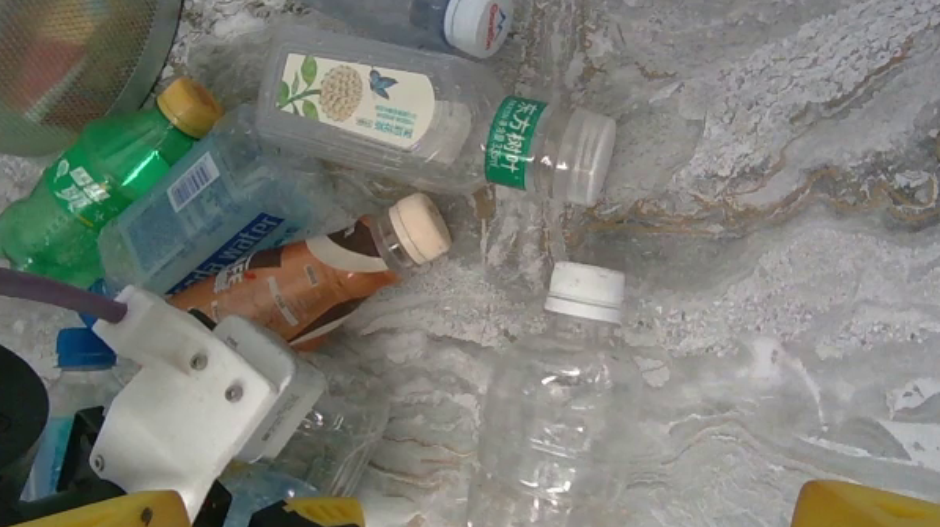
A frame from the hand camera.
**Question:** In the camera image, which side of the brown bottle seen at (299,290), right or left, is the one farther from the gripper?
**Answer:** Left

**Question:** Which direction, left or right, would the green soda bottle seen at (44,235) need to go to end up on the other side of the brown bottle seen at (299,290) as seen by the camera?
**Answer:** Right

